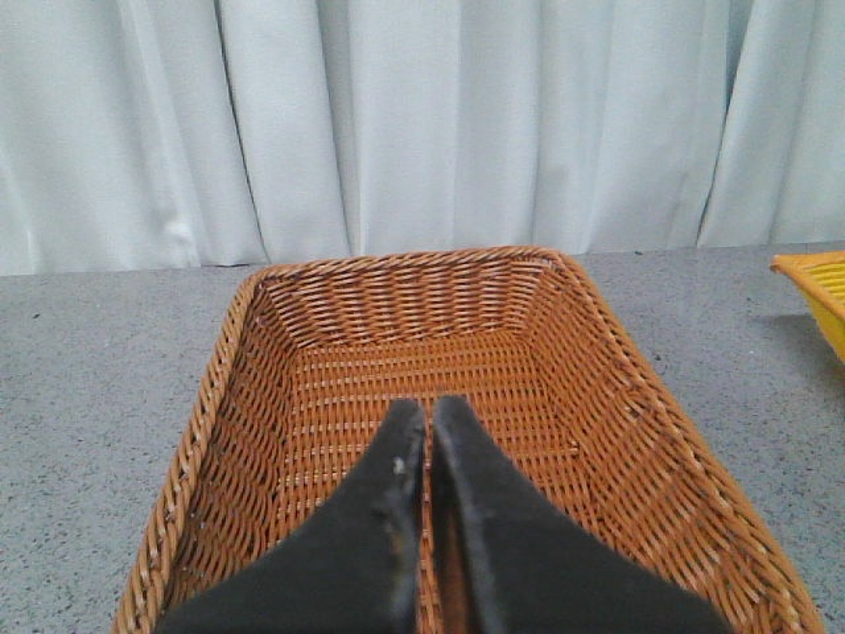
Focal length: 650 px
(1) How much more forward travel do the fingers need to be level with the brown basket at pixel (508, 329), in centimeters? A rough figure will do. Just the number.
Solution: 35
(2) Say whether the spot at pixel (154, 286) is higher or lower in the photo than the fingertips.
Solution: Higher.
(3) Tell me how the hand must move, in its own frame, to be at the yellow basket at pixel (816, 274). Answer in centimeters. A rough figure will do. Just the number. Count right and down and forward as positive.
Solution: +28, +8, +34
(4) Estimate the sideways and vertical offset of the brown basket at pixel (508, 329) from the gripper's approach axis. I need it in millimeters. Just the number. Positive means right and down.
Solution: +70, +127
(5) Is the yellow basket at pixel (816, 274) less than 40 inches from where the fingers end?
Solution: Yes.
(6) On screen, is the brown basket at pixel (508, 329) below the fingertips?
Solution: No.
